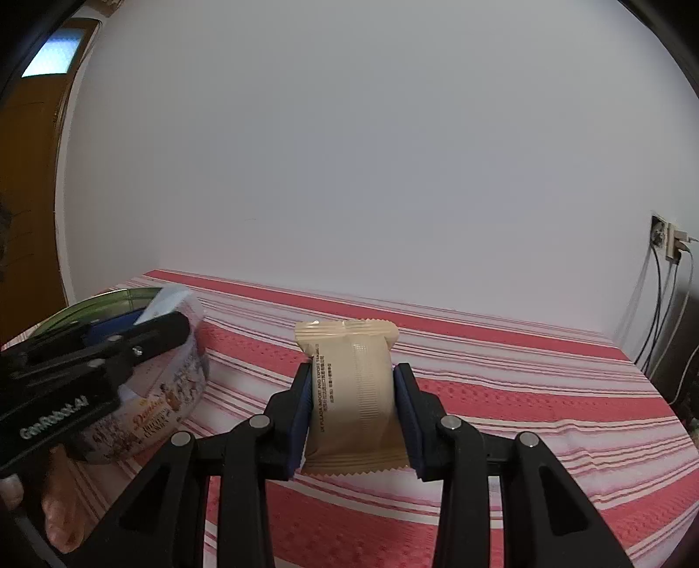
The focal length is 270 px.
1. the depth at point (438, 131)? [m]
Approx. 0.329 m.
2. Which is nearer to us in this shot, point (234, 91) or point (384, 442)?
Point (384, 442).
3. Is the beige snack packet more distant from the camera than 0.2 m? (yes/no)
Not visible? Then just say "missing".
No.
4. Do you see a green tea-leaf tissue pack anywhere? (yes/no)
No.
